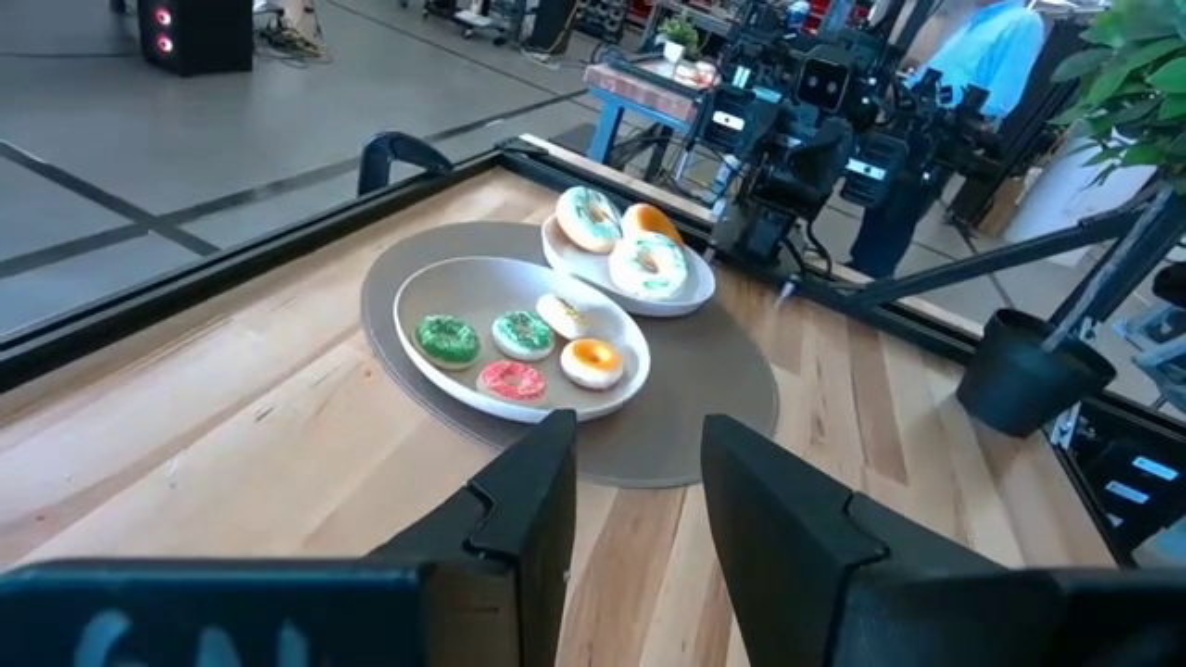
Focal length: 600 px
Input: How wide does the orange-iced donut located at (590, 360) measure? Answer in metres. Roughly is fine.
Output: 0.05
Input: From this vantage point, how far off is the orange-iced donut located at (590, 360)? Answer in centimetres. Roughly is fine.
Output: 47
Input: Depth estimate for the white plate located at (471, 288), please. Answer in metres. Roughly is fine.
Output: 0.51
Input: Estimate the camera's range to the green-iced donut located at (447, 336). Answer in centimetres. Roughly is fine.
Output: 43
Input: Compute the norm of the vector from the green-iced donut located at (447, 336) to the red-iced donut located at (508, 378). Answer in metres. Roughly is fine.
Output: 0.06
